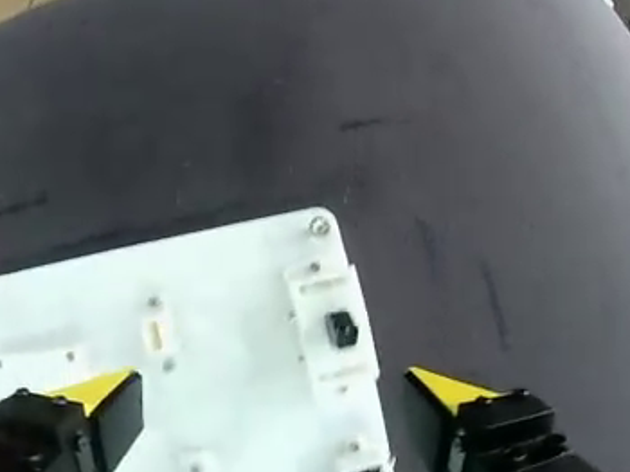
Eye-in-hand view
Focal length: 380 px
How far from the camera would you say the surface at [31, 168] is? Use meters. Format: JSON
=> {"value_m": 0.180}
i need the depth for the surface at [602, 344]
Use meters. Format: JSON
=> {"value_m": 0.205}
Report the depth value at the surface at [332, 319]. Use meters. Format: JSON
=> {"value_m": 0.146}
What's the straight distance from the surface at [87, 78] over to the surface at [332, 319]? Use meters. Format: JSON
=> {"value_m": 0.208}
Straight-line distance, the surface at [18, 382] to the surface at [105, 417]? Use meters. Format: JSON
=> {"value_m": 0.130}
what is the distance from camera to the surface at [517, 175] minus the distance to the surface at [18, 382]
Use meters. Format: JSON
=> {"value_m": 0.077}
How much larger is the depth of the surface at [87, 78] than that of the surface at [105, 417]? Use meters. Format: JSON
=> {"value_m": 0.123}
